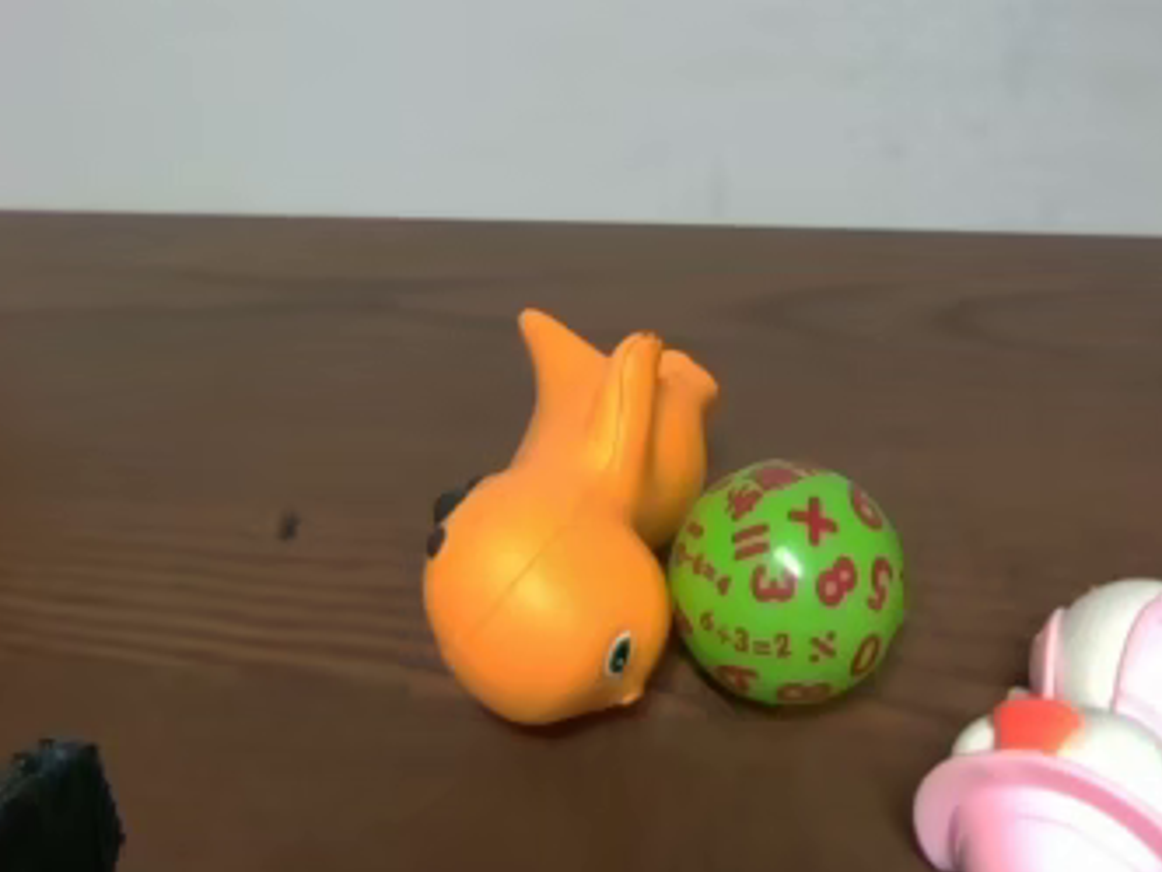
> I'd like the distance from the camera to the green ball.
29.4cm
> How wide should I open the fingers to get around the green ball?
6.4cm
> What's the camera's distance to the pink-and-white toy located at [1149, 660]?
27.3cm
